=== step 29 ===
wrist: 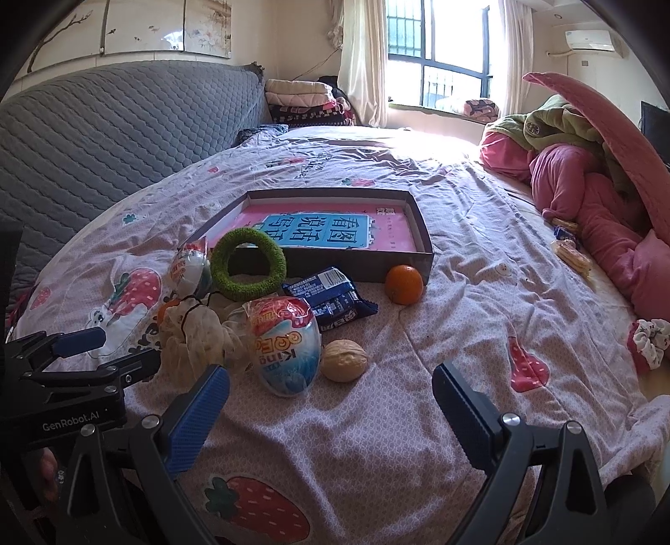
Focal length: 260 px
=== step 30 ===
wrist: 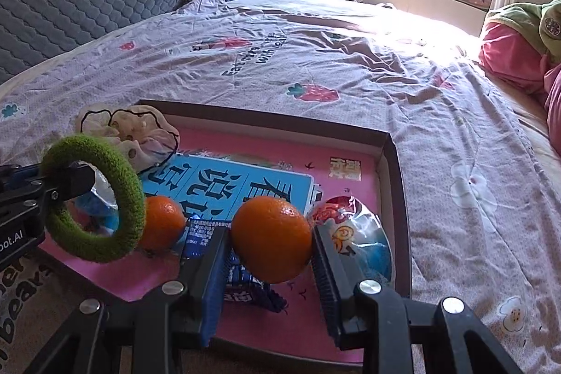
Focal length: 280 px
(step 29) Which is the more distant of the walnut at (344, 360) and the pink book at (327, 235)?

The pink book.

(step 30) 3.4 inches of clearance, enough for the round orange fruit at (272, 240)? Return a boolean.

True

